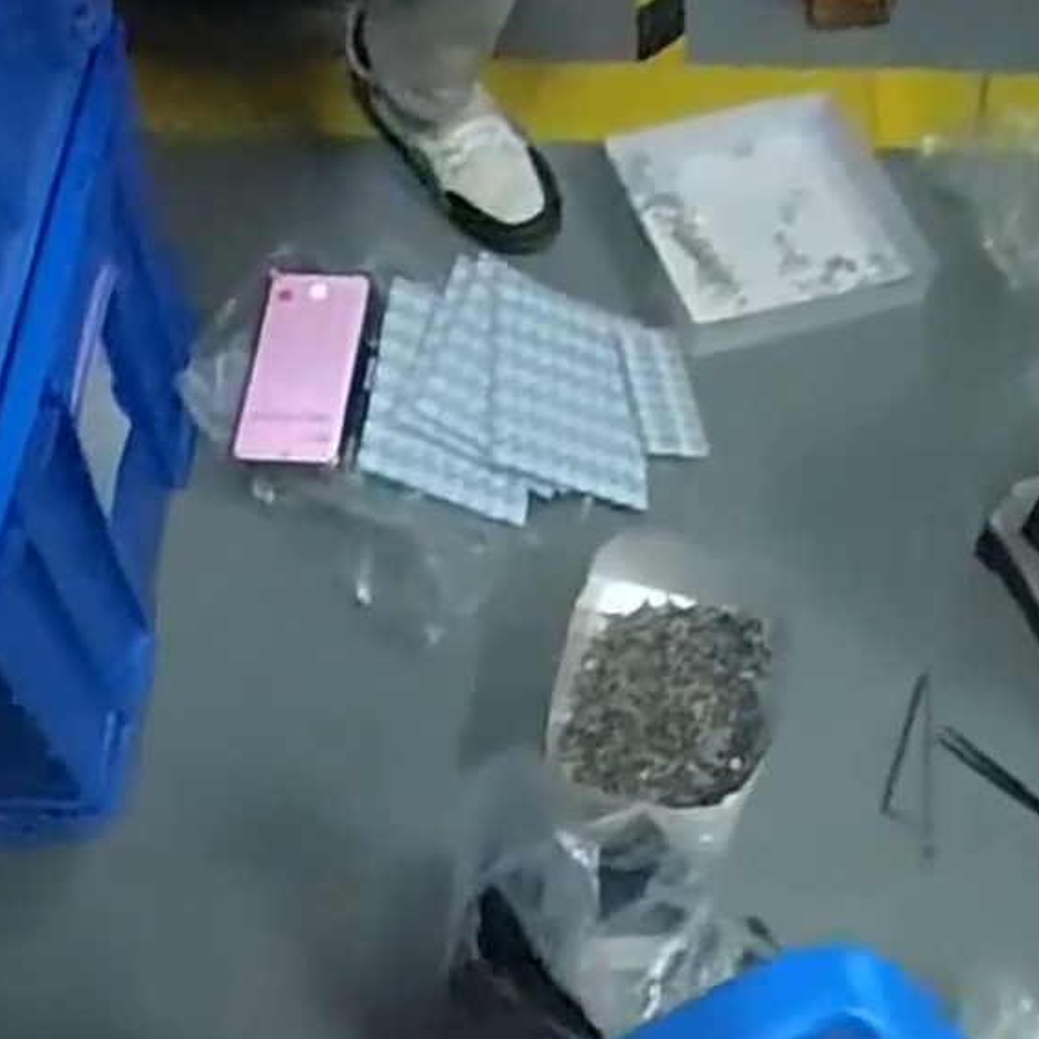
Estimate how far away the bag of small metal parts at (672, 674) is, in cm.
89.0
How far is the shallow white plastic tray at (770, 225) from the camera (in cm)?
112.0
